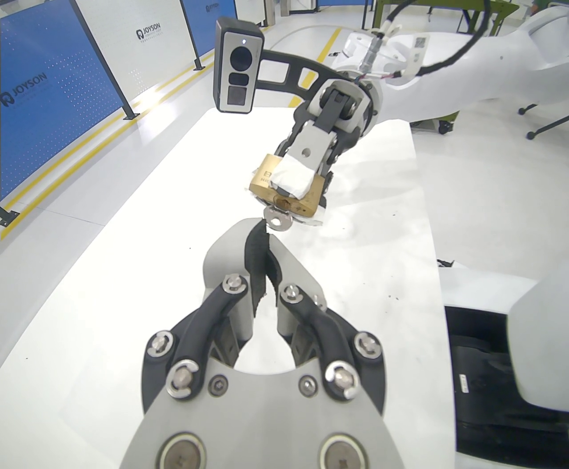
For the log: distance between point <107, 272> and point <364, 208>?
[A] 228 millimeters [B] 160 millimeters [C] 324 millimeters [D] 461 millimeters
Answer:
D
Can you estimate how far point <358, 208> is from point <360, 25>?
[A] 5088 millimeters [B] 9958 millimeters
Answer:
A
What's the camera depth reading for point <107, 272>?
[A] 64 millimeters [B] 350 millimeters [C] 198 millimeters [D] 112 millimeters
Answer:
B
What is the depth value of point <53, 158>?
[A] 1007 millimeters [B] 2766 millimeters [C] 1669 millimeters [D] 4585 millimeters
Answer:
C
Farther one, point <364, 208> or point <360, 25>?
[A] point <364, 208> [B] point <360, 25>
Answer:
B
